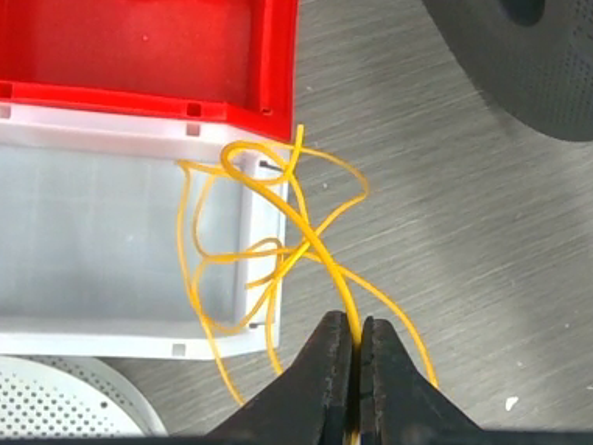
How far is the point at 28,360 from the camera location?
1.135 ft

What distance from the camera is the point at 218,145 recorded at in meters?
0.360

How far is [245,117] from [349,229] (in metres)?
0.115

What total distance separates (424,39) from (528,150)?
4.16 inches

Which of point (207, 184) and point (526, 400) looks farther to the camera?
point (526, 400)

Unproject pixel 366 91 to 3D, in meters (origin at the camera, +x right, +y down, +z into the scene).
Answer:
(0.047, -0.087, 0.445)

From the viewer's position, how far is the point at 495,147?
0.457 meters

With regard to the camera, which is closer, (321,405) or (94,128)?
(321,405)

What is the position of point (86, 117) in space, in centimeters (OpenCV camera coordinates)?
(-10.2, -5.1, 34.3)

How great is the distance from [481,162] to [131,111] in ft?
0.775

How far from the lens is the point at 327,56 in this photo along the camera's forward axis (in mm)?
441

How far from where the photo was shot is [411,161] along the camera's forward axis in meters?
0.448

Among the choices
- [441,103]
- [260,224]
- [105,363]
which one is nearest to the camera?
[260,224]

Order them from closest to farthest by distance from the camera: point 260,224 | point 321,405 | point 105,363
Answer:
1. point 321,405
2. point 260,224
3. point 105,363

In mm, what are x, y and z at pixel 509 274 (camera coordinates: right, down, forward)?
(149, 36, 455)

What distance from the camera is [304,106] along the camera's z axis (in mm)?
438

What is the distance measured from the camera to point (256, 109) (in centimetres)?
39.6

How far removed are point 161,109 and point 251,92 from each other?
3.22 inches

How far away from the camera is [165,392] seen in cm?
41.9

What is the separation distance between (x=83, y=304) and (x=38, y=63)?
14.4 centimetres

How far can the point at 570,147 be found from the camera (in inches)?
18.30

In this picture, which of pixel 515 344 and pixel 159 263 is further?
pixel 515 344

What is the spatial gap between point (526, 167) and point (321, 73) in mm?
157
